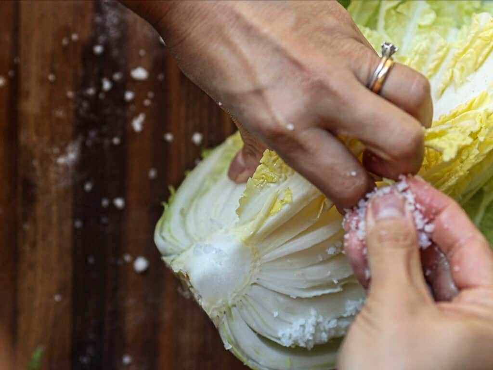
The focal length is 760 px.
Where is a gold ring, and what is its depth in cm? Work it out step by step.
Location: (382, 67)
Edge pixels: (373, 91), (392, 43)
Apparent size = sqrt((392 - 373)**2 + (91 - 43)**2) = 52 px
True size ~ 2.3 cm
Depth = focal length * true size / apparent size = 760 * 2.3 / 52 = 33.6 cm
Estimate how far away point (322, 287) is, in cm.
40.7
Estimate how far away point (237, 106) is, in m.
0.35
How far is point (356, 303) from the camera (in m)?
0.41
